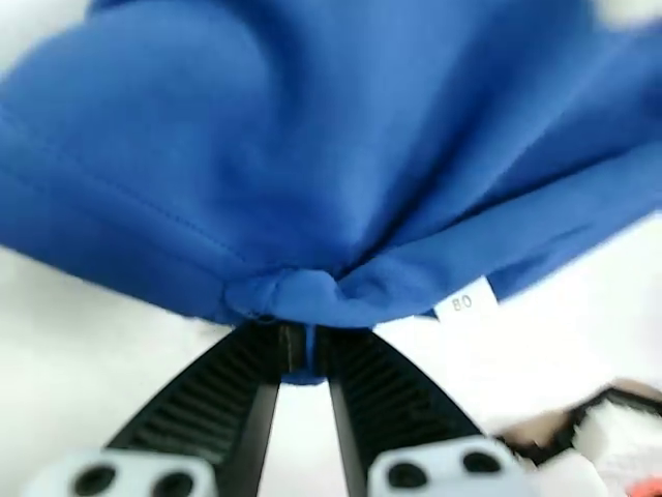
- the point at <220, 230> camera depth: 12.0 cm
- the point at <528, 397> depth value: 20.5 cm
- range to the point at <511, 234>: 12.7 cm
